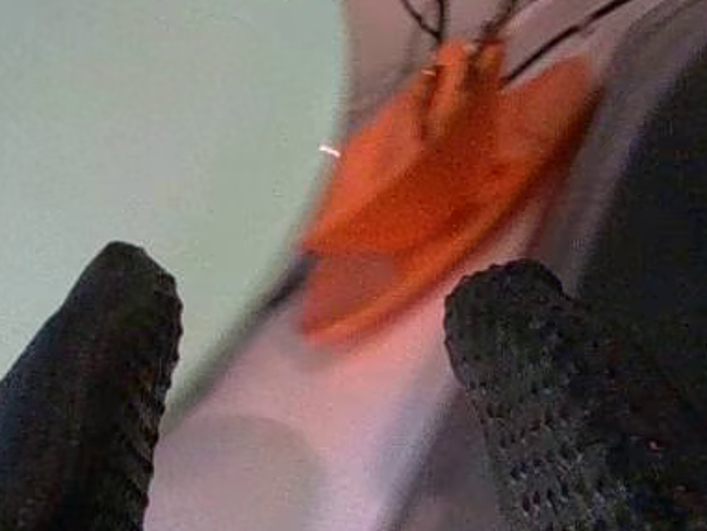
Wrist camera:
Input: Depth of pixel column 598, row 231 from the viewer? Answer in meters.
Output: 0.313 m
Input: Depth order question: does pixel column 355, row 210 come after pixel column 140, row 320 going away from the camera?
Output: yes
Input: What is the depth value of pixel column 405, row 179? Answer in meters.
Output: 0.380 m
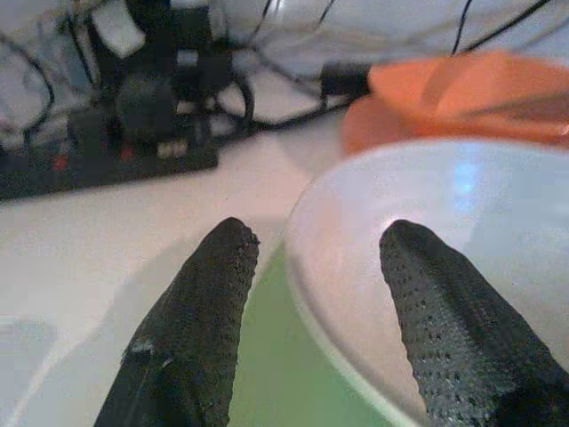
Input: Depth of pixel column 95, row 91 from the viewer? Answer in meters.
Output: 0.448 m
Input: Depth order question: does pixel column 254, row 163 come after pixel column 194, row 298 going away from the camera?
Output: yes
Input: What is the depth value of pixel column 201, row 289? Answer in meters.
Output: 0.070 m
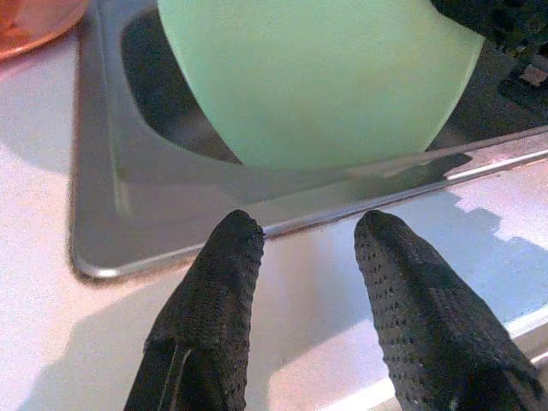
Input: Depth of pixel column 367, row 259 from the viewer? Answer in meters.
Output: 0.092 m
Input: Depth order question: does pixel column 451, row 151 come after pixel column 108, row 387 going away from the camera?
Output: yes
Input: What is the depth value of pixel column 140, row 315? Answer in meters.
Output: 0.125 m
